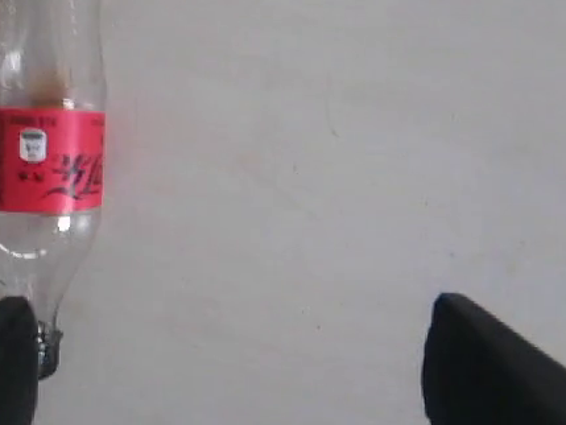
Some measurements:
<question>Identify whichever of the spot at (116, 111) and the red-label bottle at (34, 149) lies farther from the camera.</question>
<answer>spot at (116, 111)</answer>
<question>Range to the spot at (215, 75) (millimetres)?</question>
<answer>328</answer>
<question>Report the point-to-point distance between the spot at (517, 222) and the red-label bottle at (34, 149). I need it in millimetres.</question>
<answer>242</answer>
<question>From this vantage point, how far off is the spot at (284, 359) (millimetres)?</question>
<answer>347</answer>
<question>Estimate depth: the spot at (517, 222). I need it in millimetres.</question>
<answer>350</answer>
